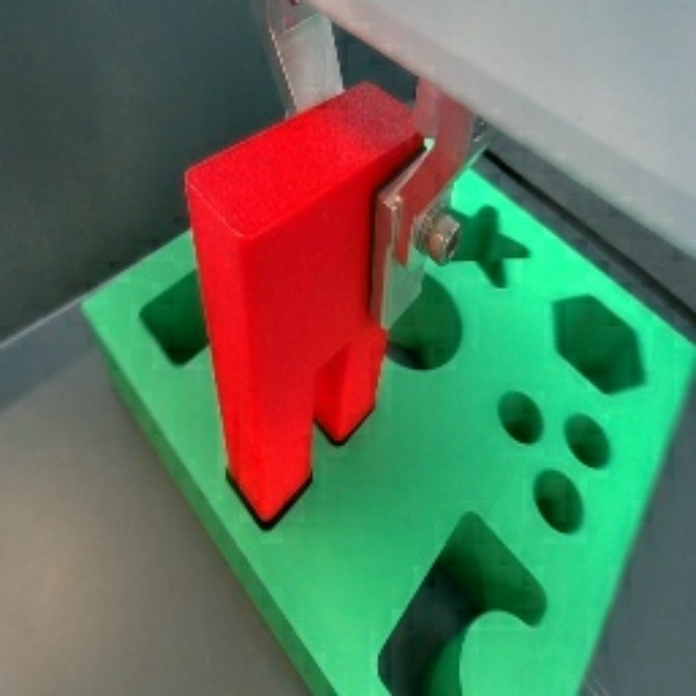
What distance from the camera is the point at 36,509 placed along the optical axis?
0.199 metres

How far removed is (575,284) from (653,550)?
11.7 centimetres

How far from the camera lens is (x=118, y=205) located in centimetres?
26.0

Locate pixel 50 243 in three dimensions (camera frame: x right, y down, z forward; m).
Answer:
(-0.166, -0.045, 0.240)

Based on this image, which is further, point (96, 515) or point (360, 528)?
point (96, 515)

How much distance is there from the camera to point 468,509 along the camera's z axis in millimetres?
172

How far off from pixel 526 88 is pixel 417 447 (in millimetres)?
130

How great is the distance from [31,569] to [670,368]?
321 mm

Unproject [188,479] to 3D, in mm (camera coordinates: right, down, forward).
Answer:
(-62, 40, 173)

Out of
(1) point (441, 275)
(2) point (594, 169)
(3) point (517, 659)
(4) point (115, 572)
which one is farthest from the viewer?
(1) point (441, 275)

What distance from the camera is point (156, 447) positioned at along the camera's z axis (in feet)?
0.676

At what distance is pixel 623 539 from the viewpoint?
174 mm

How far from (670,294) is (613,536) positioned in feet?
0.731

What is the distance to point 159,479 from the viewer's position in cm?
21.2

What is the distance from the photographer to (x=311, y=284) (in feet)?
0.362

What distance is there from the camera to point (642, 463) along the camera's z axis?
0.193 metres

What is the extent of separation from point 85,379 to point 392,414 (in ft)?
0.561

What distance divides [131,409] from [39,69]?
0.137m

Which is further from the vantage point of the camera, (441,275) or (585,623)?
(441,275)

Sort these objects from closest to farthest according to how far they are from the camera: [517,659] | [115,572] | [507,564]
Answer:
[517,659] < [507,564] < [115,572]

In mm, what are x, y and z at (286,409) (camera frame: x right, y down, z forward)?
(-17, 14, 133)

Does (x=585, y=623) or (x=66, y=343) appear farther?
(x=66, y=343)

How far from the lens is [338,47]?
33.9cm
